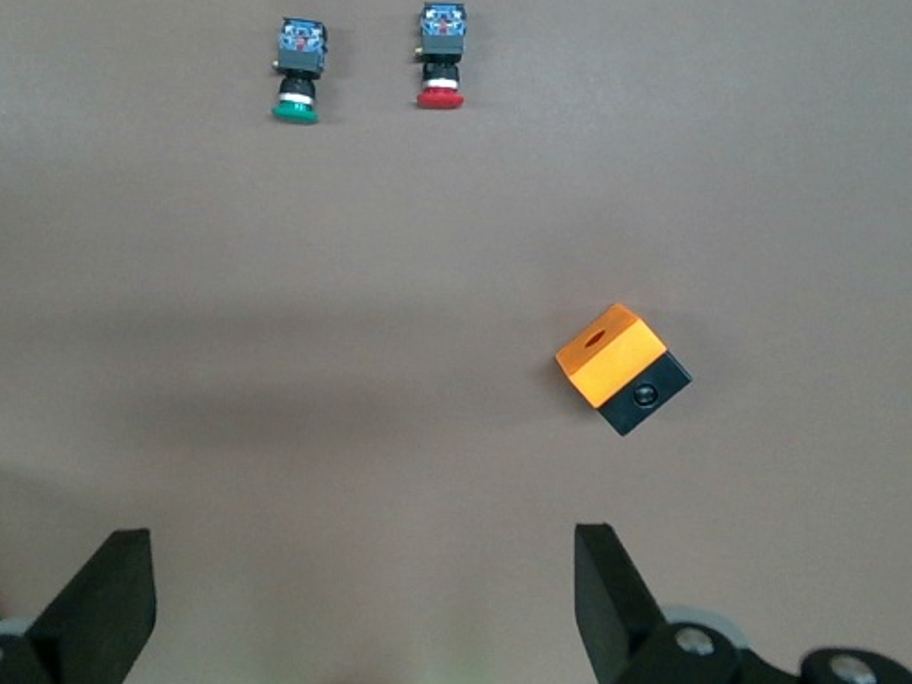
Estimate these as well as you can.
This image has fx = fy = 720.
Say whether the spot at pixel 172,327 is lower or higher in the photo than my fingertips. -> Higher.
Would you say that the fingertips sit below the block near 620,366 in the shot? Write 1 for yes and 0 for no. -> 1.
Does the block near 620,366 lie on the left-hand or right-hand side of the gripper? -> Right.
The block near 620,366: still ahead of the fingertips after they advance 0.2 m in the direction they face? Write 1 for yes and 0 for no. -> 1
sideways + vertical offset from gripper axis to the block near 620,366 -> 0.173 m right, then 0.053 m down.
